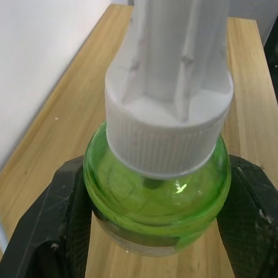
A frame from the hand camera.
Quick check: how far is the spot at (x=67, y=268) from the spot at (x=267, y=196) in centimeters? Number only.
5.1
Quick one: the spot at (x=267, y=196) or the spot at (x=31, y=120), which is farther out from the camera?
spot at (x=31, y=120)
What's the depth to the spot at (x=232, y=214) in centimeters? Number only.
7.6
